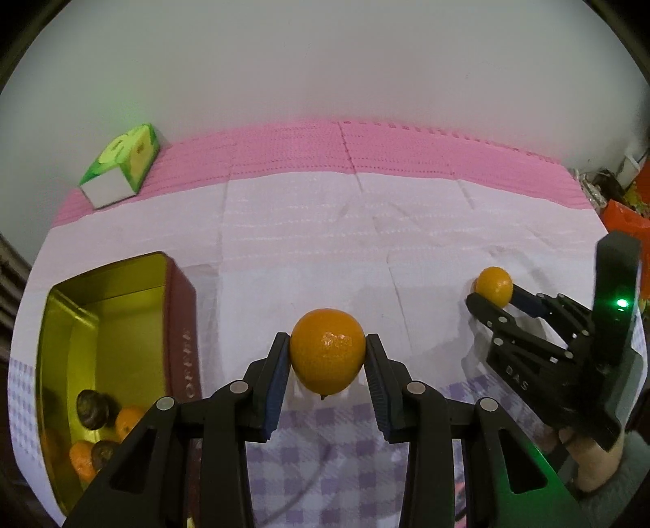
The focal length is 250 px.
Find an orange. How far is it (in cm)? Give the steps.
Position in the image: (328, 340)
Opposite edges: (292, 333), (360, 367)
Size in pixels = sqrt((360 - 292)**2 + (367 - 333)**2) = 76 px
Real size ~ 3.3 cm
Depth = focal length * real size / size in pixels = 250 * 3.3 / 76 = 10.9 cm
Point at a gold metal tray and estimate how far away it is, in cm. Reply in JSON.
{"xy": [118, 329], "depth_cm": 16.8}
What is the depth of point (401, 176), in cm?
28.5
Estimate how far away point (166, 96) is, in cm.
25.4
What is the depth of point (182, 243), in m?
0.222
